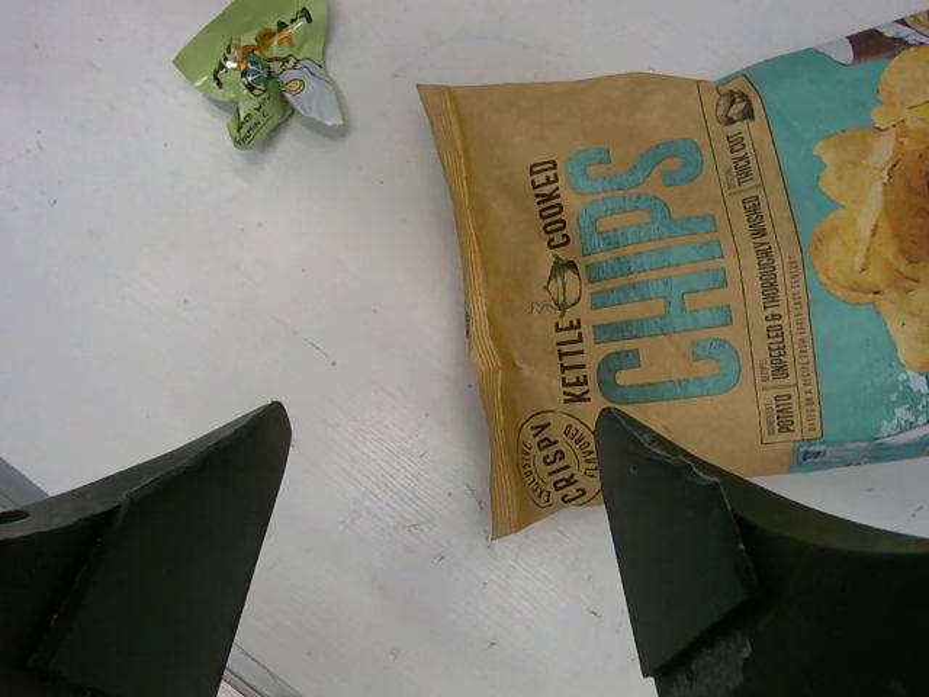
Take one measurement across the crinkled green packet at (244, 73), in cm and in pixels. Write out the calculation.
Real size ≈ 7.1 cm
Endpoints: (190, 81), (322, 63)
Size in the image = √((322 - 190)² + (81 - 63)²) = 133 px
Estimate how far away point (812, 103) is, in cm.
21.2
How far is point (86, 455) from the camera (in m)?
0.31
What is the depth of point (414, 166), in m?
0.29
